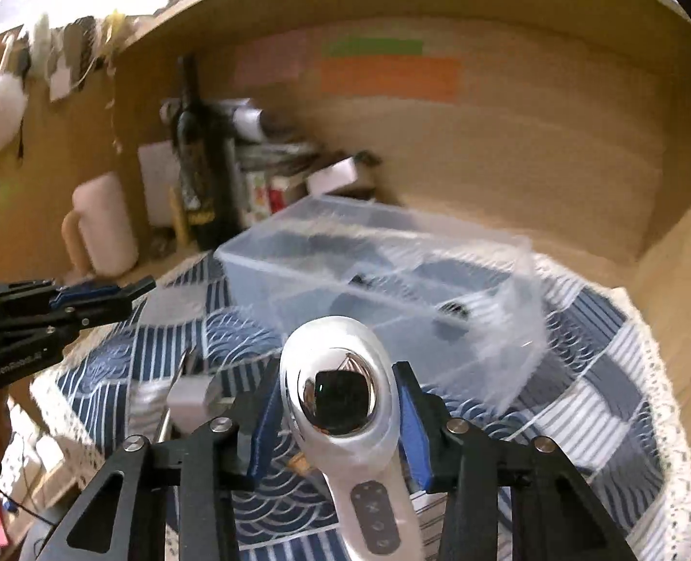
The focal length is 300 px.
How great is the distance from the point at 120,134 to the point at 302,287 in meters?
0.415

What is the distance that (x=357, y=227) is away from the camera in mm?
371

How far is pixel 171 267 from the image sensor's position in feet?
1.205

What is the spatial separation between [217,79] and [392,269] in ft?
1.588

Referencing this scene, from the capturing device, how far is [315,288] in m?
0.201

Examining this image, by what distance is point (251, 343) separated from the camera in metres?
0.244

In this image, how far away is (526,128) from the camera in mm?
293

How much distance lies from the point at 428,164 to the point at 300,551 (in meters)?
0.433

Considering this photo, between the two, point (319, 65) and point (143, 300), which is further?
point (319, 65)

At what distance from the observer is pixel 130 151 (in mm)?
353

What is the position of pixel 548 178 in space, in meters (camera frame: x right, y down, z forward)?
(0.266, -0.137, 0.309)

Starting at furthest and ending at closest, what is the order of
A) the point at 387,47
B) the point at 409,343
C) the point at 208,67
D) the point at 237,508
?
the point at 208,67, the point at 387,47, the point at 409,343, the point at 237,508

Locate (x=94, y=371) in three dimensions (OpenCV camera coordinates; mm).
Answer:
(-233, 81, 194)

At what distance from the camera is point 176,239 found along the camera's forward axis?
17.37 inches

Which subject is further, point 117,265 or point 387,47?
point 117,265

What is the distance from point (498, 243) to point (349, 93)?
290 mm

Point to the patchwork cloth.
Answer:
[611,363]

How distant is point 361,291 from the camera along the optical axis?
0.186 meters

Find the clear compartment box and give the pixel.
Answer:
(393,286)
